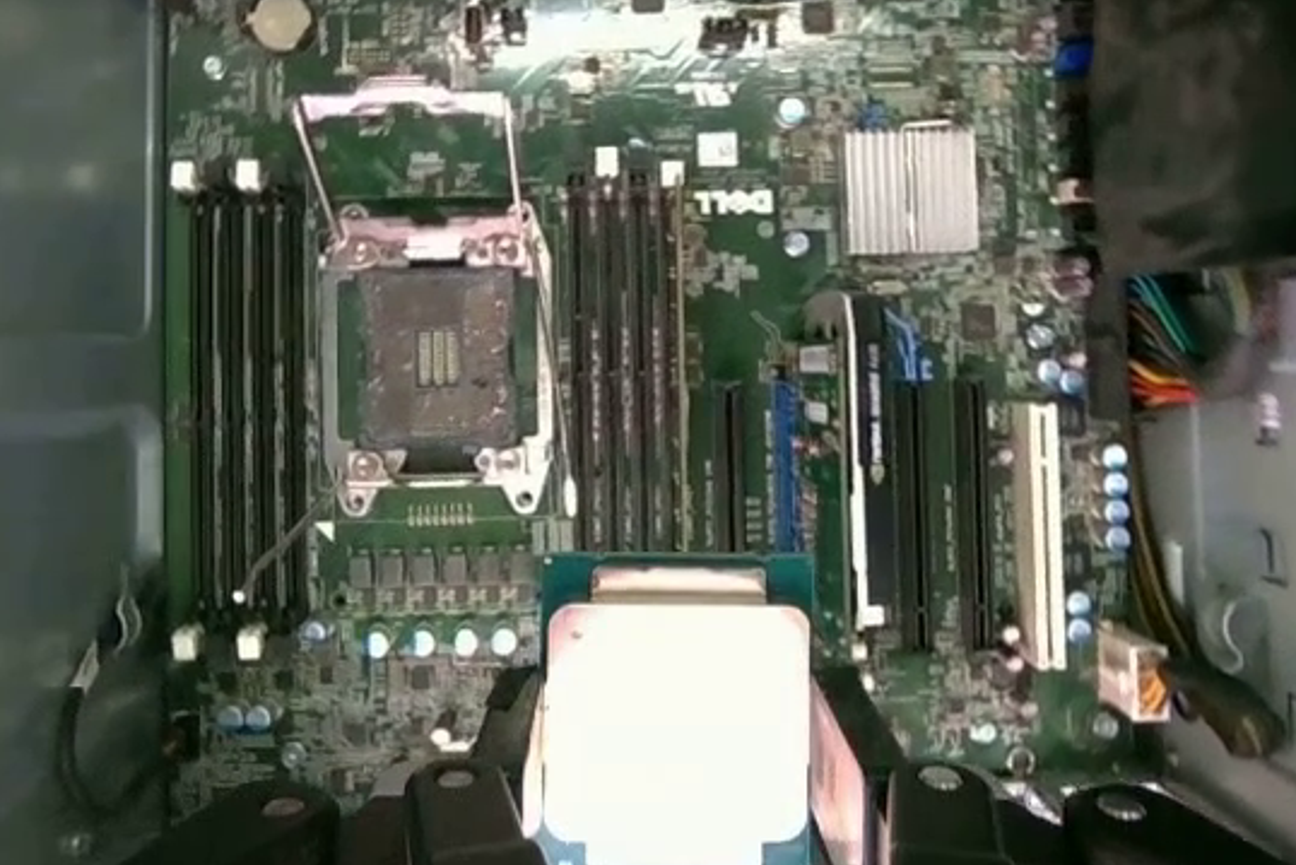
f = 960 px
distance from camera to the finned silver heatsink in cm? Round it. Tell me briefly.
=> The camera is 32 centimetres from the finned silver heatsink.
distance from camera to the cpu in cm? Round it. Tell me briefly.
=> The camera is 15 centimetres from the cpu.
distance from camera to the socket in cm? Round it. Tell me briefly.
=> The camera is 31 centimetres from the socket.
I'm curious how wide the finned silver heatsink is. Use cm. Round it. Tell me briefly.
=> Somewhere near 5 centimetres.
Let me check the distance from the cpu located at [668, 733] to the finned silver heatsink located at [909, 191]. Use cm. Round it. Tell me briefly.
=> ~22 centimetres
